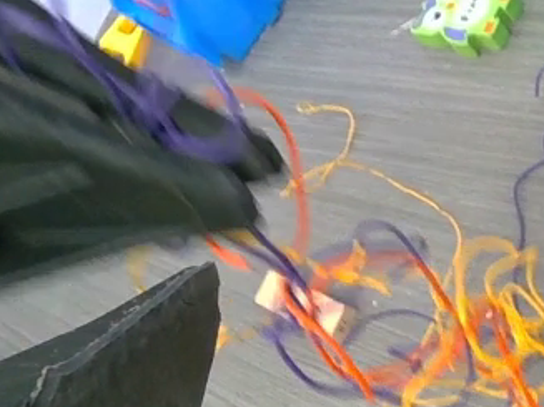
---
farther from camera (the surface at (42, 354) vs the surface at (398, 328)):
the surface at (398, 328)
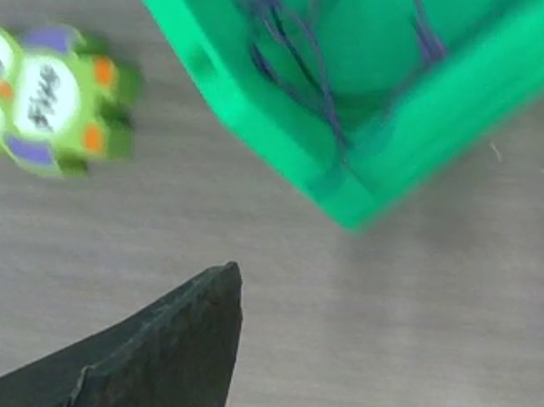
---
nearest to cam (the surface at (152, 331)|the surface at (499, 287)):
the surface at (152, 331)
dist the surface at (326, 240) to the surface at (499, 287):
2.6 in
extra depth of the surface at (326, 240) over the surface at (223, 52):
2.5 in
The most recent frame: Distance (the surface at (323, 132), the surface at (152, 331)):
5.9 in
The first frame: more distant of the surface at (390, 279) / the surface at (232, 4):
the surface at (232, 4)
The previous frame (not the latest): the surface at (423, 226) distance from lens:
17.8 in
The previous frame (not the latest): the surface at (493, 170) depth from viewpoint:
17.1 in
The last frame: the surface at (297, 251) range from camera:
10.9 in
